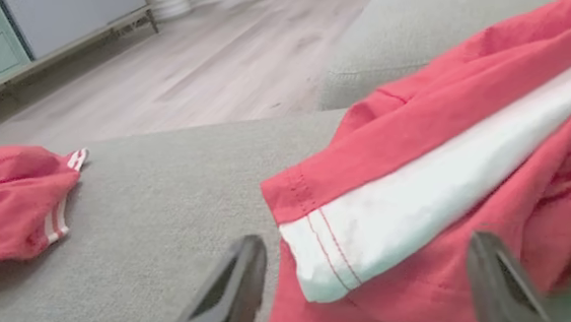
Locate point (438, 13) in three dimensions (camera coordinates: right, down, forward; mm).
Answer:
(199, -191, 648)

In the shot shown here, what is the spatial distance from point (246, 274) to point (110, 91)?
231.1 cm

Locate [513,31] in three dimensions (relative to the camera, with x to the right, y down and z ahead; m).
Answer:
(0.110, -0.063, 0.235)

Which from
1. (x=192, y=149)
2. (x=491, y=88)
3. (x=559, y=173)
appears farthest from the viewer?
(x=192, y=149)

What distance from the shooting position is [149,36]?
3180 millimetres

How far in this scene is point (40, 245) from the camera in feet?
1.048

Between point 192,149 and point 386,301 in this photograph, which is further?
point 192,149

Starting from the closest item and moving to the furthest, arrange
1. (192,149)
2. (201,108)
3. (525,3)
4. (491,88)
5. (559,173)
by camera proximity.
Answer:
(559,173) < (491,88) < (192,149) < (525,3) < (201,108)

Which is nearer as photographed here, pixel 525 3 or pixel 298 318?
pixel 298 318

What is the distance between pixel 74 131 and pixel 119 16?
1224 mm

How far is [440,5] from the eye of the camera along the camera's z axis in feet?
2.191

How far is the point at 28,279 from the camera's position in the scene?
306 millimetres

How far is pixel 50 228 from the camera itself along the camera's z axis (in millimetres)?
339

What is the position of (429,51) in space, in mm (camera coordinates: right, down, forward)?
(172, -131, 595)

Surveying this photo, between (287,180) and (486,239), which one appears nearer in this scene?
(486,239)

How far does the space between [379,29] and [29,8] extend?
2.187 metres

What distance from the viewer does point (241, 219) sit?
0.947 ft

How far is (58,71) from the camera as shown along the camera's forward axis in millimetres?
2972

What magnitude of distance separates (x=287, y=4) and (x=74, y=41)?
1.129 meters

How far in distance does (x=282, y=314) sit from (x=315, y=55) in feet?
5.936

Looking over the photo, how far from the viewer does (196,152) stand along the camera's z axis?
416mm

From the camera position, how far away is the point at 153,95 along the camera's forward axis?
2.037 m
